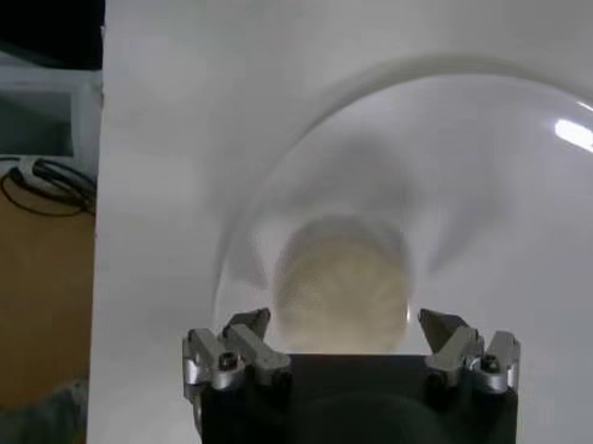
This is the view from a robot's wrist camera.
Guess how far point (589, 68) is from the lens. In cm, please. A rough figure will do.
26 cm
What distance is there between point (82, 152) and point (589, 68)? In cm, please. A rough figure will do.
83 cm
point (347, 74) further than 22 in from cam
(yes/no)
No
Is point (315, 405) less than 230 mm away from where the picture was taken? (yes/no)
Yes
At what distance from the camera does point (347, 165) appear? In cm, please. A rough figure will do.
25 cm
